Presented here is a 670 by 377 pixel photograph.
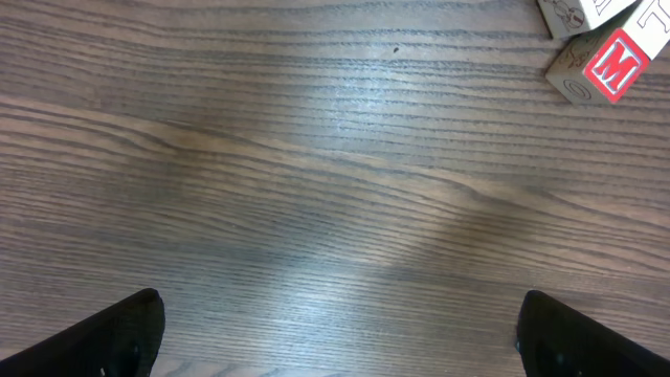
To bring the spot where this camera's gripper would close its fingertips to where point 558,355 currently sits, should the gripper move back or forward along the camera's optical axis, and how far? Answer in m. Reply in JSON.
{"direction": "back", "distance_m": 0.019}

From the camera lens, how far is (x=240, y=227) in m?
0.22

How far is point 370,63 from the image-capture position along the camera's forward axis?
7.96 inches

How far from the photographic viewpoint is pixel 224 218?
214 millimetres

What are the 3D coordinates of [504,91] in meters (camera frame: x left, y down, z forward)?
(-0.107, -0.063, 0.216)

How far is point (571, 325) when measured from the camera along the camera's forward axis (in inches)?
2.90

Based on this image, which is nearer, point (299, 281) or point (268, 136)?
point (268, 136)

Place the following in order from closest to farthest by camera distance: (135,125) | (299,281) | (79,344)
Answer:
(79,344), (135,125), (299,281)

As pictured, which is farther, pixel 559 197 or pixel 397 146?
pixel 559 197

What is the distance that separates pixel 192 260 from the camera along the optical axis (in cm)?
21.8

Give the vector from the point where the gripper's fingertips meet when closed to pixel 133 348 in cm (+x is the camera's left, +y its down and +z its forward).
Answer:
(4.6, 0.3, -1.6)

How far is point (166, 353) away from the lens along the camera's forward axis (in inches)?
9.17

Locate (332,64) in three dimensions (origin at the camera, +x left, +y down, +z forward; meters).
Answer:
(0.002, -0.074, 0.200)

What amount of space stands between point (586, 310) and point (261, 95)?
29.4 cm

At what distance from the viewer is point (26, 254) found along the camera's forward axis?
20.5 cm

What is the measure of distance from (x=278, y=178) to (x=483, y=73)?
0.470 feet

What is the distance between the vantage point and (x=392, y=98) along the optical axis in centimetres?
20.9

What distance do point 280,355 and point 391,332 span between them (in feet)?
0.27

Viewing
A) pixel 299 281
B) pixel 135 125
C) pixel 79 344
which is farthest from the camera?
pixel 299 281

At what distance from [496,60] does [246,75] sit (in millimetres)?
153

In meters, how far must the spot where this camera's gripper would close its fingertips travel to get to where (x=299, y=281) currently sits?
0.14

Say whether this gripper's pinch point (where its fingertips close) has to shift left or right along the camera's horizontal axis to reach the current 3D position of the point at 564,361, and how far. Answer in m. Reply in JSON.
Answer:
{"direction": "right", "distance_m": 0.052}

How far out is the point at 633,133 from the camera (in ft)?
0.77

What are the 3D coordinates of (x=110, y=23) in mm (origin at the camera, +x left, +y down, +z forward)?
(122, -89, 181)

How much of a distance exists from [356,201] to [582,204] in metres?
0.17

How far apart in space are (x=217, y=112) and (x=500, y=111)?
0.18 m

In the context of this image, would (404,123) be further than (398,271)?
No
